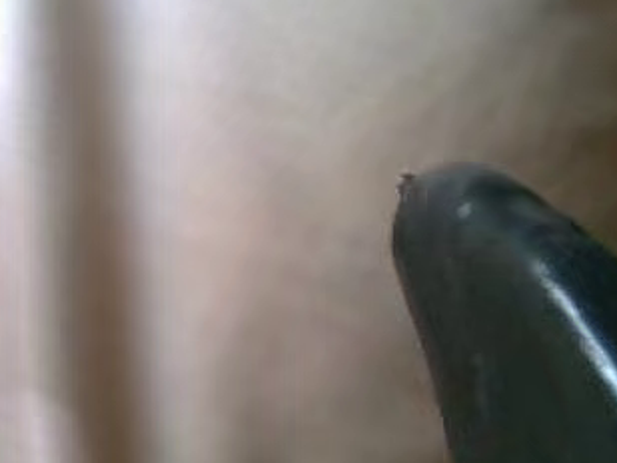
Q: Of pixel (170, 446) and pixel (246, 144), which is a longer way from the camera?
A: Pixel (246, 144)
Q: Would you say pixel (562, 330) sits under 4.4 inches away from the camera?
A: Yep
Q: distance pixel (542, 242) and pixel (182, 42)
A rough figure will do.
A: 6 inches
